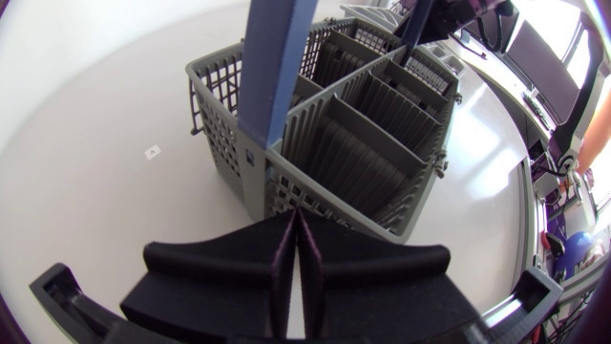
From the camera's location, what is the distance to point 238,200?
195 millimetres

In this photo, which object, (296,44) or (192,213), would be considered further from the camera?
(192,213)

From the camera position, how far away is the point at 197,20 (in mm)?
437

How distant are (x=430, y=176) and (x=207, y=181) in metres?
0.19

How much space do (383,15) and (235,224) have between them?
2.254 ft

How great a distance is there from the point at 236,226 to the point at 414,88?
210 mm

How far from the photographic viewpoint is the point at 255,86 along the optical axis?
67 millimetres

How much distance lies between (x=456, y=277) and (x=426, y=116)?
195 mm

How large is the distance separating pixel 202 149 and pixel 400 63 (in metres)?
0.24

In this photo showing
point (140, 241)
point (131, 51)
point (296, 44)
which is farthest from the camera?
point (131, 51)

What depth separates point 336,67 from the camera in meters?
0.21

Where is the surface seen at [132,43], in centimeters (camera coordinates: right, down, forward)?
(-39.4, -26.9, 35.5)

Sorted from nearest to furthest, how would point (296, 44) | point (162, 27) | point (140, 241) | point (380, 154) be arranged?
1. point (296, 44)
2. point (380, 154)
3. point (140, 241)
4. point (162, 27)

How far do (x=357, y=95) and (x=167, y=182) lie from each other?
195mm

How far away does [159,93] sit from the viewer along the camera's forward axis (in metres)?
0.26

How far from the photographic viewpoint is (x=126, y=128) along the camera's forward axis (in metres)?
0.22

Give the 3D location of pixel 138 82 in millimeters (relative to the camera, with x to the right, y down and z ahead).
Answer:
(-260, -121, 273)

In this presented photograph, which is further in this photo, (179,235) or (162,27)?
(162,27)

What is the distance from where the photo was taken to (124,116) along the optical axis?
0.23 m

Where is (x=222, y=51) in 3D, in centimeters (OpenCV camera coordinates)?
(-4.7, -6.7, 12.1)

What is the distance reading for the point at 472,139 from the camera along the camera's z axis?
322 millimetres

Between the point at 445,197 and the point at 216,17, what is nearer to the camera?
the point at 445,197

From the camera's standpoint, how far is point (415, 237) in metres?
0.20
